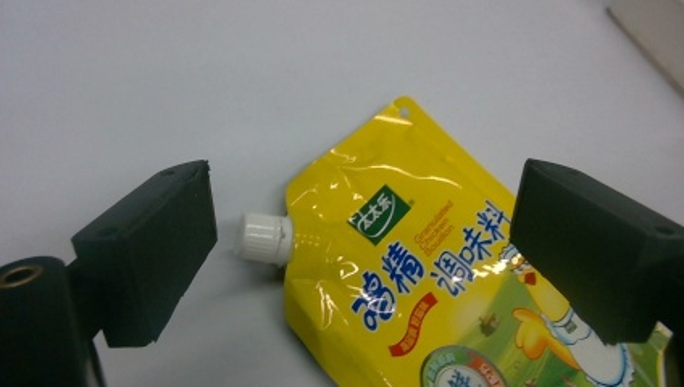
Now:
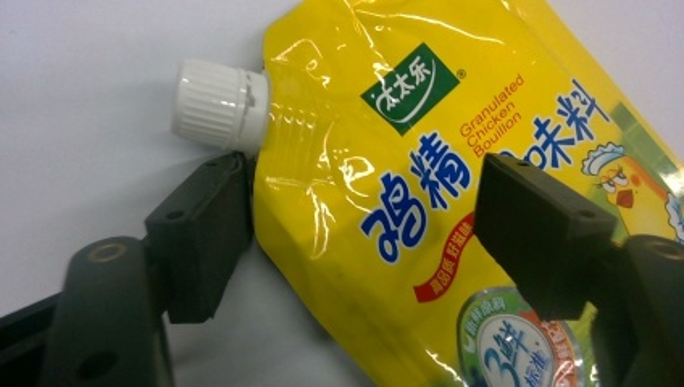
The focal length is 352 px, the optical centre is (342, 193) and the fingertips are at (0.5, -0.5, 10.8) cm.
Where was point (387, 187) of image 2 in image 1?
[367, 280]
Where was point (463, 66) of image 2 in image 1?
[413, 197]
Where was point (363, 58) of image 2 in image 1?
[347, 198]
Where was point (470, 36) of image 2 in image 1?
[415, 177]
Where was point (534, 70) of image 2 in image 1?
[459, 196]
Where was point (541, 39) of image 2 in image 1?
[463, 174]
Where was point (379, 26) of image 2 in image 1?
[357, 176]
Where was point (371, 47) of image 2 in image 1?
[351, 190]
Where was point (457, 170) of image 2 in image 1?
[414, 265]
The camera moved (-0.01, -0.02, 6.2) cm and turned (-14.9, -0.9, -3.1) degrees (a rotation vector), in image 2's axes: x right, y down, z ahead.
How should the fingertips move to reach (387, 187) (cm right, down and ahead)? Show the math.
Same point in image 1: (367, 280)
Lens distortion: small
Corrected for the turn = (367, 280) rotated by (14.9, 0.9, 3.1) degrees = (370, 188)
Parallax in x = 370 - 387 = -17 px
Pixels from centre = 370 - 342 = 28 px
Depth = (focal length · move right - pixels from centre · move ahead) / parallax = (352 · (-0.01) - 28 · 6.2) / (-17) = (-3.52 - 173.6) / (-17) = -177.12 / (-17) = 10.4 cm
Right of the camera = (x - centre x) · depth / focal length = (387 - 342) · 10.4 / 352 = 1.3 cm
Down from the camera = (y - centre y) · depth / focal length = (187 - 193) · 10.4 / 352 = -0.2 cm
From the fingertips = (right, down, depth) - fingertips = (1.3, -0.2, 10.4) - (0.5, -0.5, 10.8) = (0.8, 0.3, -0.4) cm
If I closed now, would that point be between the fingertips? yes
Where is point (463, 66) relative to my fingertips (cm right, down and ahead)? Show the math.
Same point in image 1: (413, 197)
Lens distortion: small
Corrected for the turn = (413, 197) rotated by (14.9, 0.9, 3.1) degrees = (423, 108)
Parallax in y = 108 - 66 = 42 px
Pixels from centre = 108 - 193 = -85 px
Depth = (focal length · move down - pixels from centre · move ahead) / parallax = (352 · (-0.02) - (-85) · 6.2) / 42 = (-7.04 - (-527)) / 42 = 519.96 / 42 = 12.4 cm
Right of the camera = (x - centre x) · depth / focal length = (463 - 342) · 12.4 / 352 = 4.3 cm
Down from the camera = (y - centre y) · depth / focal length = (66 - 193) · 12.4 / 352 = -4.5 cm
From the fingertips = (right, down, depth) - fingertips = (4.3, -4.5, 12.4) - (0.5, -0.5, 10.8) = (3.8, -4.0, 1.6) cm
If I closed now, would that point be between the fingertips? no
